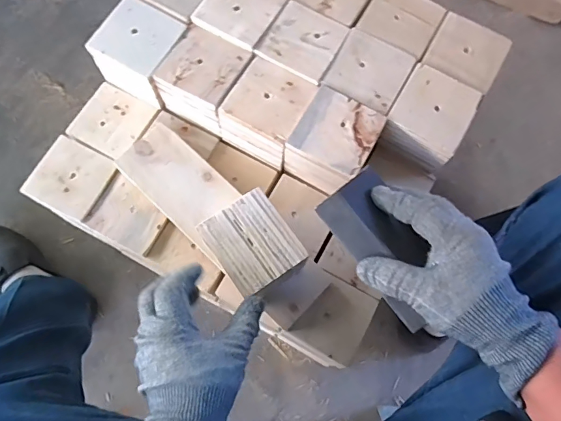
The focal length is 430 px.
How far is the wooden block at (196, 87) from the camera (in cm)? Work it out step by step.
Endpoints: (219, 37), (179, 116)
Real size ~ 11.6 cm
Apparent size = sqrt((219 - 179)**2 + (116 - 37)**2) = 89 px
Distance from the camera = focal length * real size / apparent size = 430 * 11.6 / 89 = 56.0 cm
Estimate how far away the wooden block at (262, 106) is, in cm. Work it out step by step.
Endpoints: (285, 69), (244, 152)
Real size ~ 11.9 cm
Apparent size = sqrt((285 - 244)**2 + (152 - 69)**2) = 93 px
Distance from the camera = focal length * real size / apparent size = 430 * 11.9 / 93 = 55.0 cm
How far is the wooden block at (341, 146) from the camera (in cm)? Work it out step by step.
Endpoints: (353, 99), (307, 183)
Real size ~ 12.0 cm
Apparent size = sqrt((353 - 307)**2 + (183 - 99)**2) = 96 px
Distance from the camera = focal length * real size / apparent size = 430 * 12.0 / 96 = 53.8 cm
